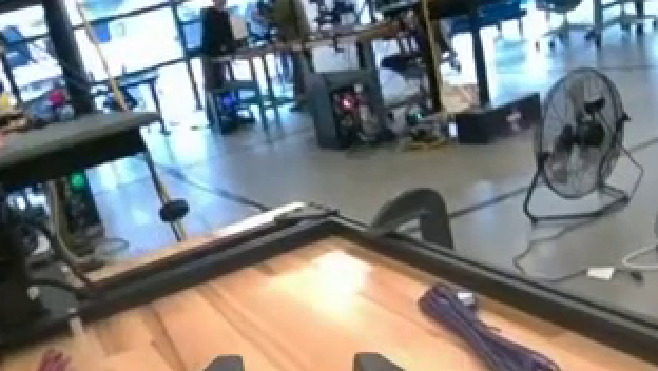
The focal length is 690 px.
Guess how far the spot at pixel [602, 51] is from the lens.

5.58 m.

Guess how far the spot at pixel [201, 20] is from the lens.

5.07 m.

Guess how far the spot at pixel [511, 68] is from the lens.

5.41 m.

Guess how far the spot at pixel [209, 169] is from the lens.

4.83 m.

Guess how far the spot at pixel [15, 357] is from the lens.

0.63 m.

